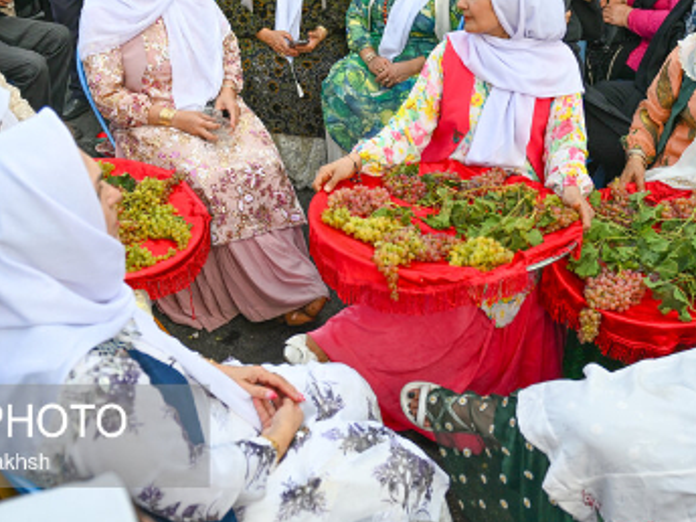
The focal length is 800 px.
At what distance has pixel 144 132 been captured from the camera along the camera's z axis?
3.87 metres

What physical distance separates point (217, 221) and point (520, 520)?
79.5 inches

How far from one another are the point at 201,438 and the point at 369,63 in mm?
3015

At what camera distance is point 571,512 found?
2171 mm

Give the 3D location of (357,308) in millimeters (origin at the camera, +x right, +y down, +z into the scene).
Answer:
(38, 180, 3089)

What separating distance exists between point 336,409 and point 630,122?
2448mm

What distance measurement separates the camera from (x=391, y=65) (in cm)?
441

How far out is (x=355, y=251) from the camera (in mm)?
2553

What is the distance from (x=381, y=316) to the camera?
9.95 feet

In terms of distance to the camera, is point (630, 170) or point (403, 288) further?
point (630, 170)

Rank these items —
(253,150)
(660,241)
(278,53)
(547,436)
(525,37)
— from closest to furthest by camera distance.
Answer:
(547,436), (660,241), (525,37), (253,150), (278,53)

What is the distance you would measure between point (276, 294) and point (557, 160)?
1445 mm

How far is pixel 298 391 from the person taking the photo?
2.32m

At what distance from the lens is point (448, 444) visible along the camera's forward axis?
7.91ft

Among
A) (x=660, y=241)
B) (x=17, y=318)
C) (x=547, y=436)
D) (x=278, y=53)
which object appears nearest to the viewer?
(x=17, y=318)

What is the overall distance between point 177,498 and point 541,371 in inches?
71.6

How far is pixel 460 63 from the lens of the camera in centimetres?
333

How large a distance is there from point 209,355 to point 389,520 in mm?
1773

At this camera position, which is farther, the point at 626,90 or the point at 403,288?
the point at 626,90

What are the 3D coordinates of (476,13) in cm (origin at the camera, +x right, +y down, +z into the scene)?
(53, -103, 323)

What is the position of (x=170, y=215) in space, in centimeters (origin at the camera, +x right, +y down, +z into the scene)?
(-66, -17, 301)

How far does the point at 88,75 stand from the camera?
12.8 feet

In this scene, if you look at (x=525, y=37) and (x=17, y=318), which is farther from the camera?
(x=525, y=37)
